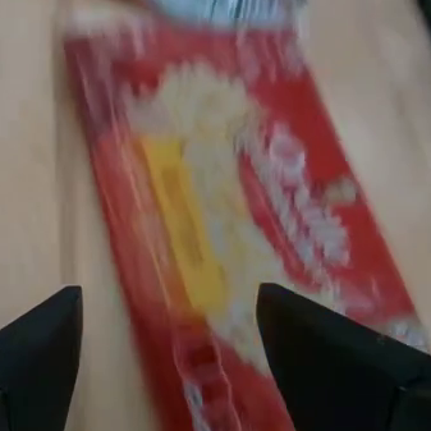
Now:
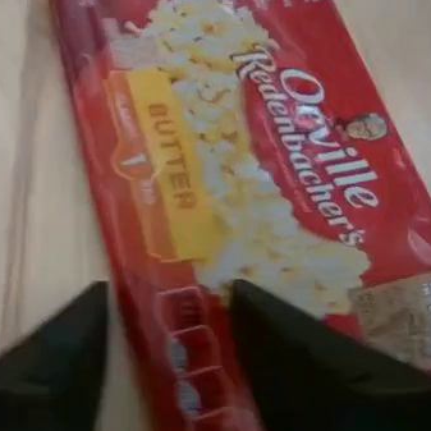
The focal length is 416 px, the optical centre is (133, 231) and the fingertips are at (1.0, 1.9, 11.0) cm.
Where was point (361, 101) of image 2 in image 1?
[334, 168]
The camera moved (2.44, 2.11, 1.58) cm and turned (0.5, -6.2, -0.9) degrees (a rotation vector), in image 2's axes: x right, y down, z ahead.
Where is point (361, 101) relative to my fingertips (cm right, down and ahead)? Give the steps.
In image 1: (334, 168)
Lens distortion: small
With the camera's turn undone = (334, 168) rotated by (-0.5, 6.2, 0.9) degrees = (394, 172)
Disparity in y = 172 - 101 = 71 px
Pixels from centre = 172 - 231 = -59 px
Depth = (focal length × move down - pixels from centre × move ahead) / disparity = (416 × 2.11 - (-59) × 1.58) / 71 = (877.76 - (-93.22)) / 71 = 970.98 / 71 = 13.7 cm
Right of the camera = (x - centre x) × depth / focal length = (361 - 133) × 13.7 / 416 = 7.5 cm
Down from the camera = (y - centre y) × depth / focal length = (101 - 231) × 13.7 / 416 = -4.3 cm
From the fingertips = (right, down, depth) - fingertips = (7.5, -4.3, 13.7) - (1.0, 1.9, 11.0) = (6.5, -6.2, 2.7) cm
Between the fingers? no
